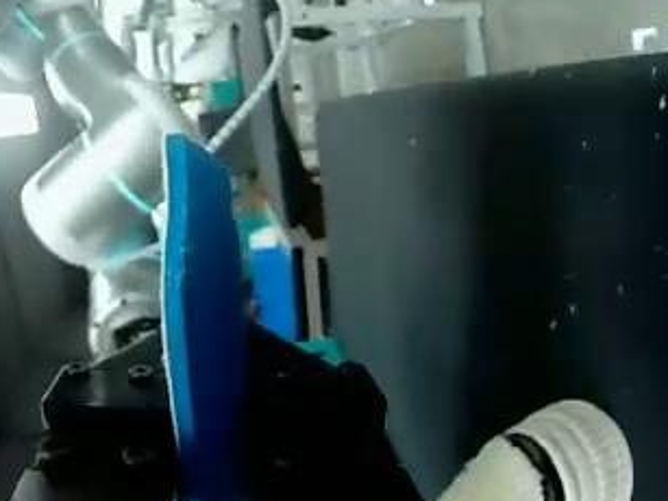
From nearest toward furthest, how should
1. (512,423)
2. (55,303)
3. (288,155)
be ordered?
(512,423), (288,155), (55,303)

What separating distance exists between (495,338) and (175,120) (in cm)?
29.2

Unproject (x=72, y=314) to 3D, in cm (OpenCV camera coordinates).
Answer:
(-308.8, 89.8, 493.5)

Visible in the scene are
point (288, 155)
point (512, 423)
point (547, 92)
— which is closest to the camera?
point (547, 92)

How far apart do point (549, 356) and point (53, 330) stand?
526.6 centimetres

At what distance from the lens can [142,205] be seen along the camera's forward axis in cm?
36.6

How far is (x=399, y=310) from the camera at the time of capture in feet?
1.440

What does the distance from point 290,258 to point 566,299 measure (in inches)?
51.31

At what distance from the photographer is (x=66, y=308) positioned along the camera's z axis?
4735 millimetres

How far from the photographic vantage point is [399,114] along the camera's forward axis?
36.4cm

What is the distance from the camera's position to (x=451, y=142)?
0.289m

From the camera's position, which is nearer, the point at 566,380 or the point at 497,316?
the point at 566,380

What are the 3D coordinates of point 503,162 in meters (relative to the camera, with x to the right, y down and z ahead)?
(0.094, -0.043, 0.235)

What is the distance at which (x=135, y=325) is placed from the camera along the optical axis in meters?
0.339

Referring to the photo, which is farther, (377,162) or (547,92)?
(377,162)

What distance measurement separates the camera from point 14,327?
353.4 cm

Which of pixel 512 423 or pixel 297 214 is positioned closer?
pixel 512 423

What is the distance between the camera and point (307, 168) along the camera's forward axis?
133.2cm

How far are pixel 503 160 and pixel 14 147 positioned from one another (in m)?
4.640

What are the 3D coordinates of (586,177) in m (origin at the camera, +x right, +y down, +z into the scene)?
(0.110, -0.024, 0.175)

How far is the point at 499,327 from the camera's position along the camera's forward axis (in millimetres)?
263

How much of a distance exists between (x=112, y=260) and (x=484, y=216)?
1.028 feet

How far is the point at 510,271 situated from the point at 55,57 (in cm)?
48.7
